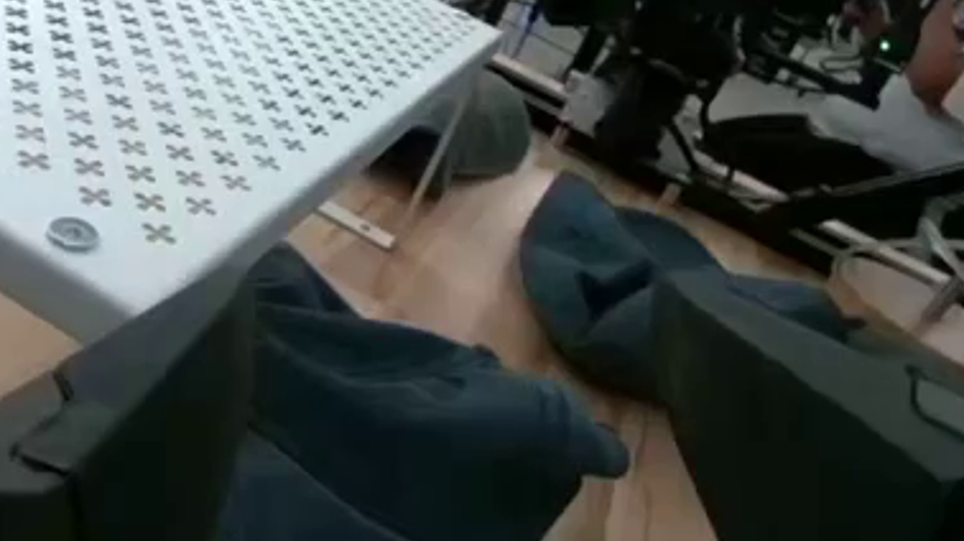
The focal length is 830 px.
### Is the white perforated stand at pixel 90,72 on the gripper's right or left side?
Left

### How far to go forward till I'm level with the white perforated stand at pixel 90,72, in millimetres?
101 millimetres

